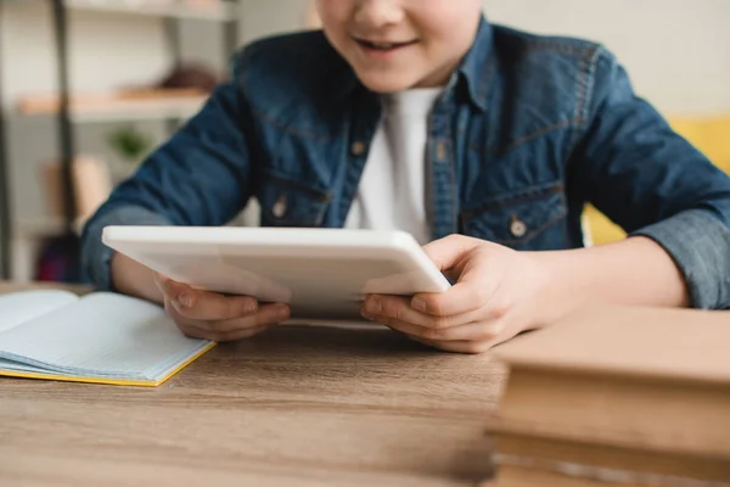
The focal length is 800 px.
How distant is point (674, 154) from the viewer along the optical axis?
2.87 feet

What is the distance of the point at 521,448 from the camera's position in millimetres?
343

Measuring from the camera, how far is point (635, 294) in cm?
72

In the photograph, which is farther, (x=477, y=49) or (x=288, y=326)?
(x=477, y=49)

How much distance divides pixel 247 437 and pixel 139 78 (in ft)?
9.95

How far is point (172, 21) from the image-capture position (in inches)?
130

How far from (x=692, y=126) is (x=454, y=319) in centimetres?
143

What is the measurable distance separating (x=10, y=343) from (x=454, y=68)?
63 centimetres

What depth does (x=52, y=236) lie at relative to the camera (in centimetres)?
267

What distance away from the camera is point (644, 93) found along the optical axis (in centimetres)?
216

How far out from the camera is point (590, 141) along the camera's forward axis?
3.12ft

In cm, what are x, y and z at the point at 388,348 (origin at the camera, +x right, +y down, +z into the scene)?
(2, 8, 64)

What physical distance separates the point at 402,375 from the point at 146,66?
2.96 m

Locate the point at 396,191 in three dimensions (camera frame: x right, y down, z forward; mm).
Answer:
(40, -67, 1042)

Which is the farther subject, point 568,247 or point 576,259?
point 568,247

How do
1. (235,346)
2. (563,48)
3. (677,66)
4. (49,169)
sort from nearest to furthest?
1. (235,346)
2. (563,48)
3. (677,66)
4. (49,169)

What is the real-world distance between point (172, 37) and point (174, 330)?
9.32 ft

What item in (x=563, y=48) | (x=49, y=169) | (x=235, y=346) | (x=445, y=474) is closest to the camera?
(x=445, y=474)

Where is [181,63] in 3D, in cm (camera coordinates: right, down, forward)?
(-71, -69, 311)

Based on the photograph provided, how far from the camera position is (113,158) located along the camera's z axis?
10.3 feet

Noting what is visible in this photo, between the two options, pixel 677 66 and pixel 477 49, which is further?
pixel 677 66

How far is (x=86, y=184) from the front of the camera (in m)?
2.56

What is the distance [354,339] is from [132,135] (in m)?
2.46
